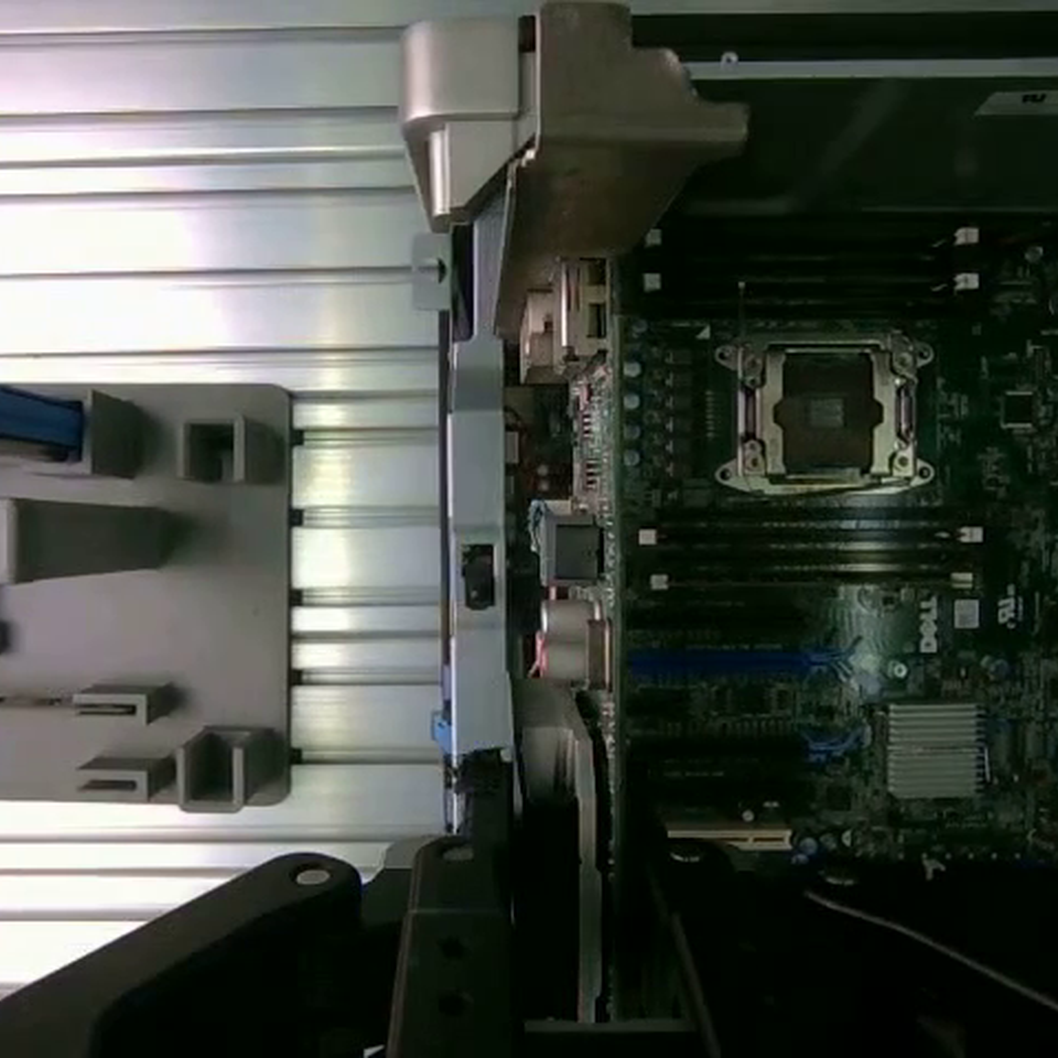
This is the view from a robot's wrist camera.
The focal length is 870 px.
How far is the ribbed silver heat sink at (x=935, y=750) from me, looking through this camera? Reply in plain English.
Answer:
The ribbed silver heat sink at (x=935, y=750) appears at a camera distance of 401 millimeters.
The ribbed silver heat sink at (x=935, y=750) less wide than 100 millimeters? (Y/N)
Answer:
Y
